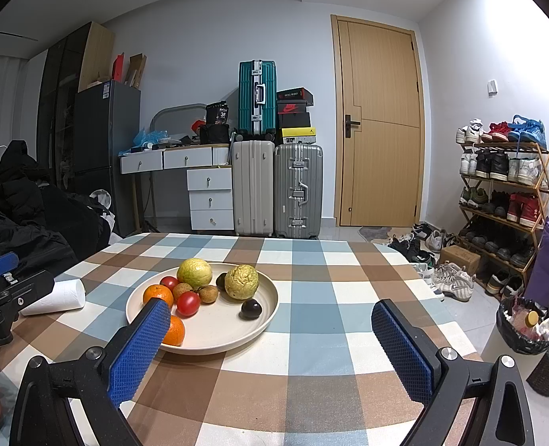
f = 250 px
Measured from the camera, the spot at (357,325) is 268 mm away.
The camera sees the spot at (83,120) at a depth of 1559 mm.
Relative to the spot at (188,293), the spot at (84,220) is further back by 359 mm.
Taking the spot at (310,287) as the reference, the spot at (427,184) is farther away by 1806 mm.
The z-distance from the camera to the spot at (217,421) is 143 mm.
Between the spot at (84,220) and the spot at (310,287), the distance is 758 mm.
